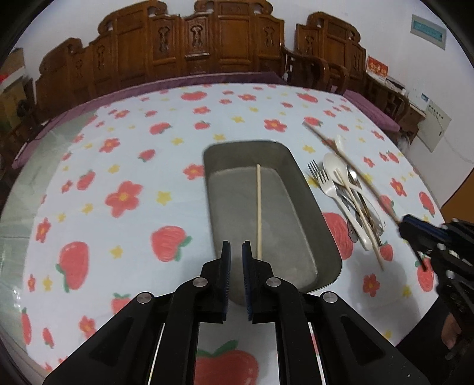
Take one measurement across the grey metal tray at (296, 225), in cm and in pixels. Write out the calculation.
Real size ≈ 13.5 cm
Opposite edges: (210, 228), (318, 206)
Size in pixels = sqrt((318 - 210)^2 + (228 - 206)^2) = 110 px
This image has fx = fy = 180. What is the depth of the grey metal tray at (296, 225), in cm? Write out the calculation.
Distance = focal length * real size / size in pixels = 180 * 13.5 / 110 = 22.1 cm
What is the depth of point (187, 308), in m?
0.062
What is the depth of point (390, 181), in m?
0.310
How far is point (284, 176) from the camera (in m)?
0.270
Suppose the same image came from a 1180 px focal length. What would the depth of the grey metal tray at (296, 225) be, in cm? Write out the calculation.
Distance = focal length * real size / size in pixels = 1180 * 13.5 / 110 = 144.8 cm
